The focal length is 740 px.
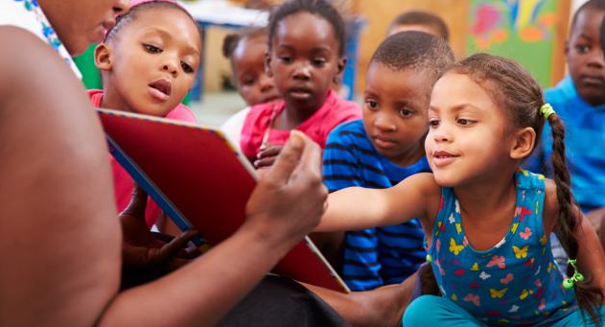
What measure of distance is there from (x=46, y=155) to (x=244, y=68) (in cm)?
232

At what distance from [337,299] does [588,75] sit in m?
1.44

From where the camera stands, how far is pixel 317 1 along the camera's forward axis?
272cm

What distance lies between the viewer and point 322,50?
2505mm

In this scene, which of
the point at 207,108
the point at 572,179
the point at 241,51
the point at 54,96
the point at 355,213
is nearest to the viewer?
the point at 54,96

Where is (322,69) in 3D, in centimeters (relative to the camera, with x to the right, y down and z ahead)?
(7, -32, 249)

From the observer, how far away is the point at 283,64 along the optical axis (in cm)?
250

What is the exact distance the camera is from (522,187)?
1.44 m

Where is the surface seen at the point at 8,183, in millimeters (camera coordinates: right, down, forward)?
(-298, 20, 768)

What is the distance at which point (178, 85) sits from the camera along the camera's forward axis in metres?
1.74

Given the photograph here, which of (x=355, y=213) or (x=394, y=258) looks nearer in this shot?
(x=355, y=213)

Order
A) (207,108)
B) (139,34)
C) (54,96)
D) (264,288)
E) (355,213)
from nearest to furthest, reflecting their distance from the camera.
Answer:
(54,96)
(264,288)
(355,213)
(139,34)
(207,108)

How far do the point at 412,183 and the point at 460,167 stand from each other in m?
0.10

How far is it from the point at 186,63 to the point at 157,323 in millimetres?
1057

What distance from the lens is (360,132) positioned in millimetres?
2010

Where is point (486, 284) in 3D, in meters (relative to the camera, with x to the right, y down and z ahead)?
(0.35, 0.23, 1.42)

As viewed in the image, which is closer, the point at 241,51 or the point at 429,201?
the point at 429,201

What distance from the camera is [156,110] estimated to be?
5.70ft

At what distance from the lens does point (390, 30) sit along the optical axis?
336 centimetres

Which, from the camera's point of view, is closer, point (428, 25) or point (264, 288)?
point (264, 288)

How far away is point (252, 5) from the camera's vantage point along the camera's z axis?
19.6 ft

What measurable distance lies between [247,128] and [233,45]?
108 cm

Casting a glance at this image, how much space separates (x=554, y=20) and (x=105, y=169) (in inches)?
232
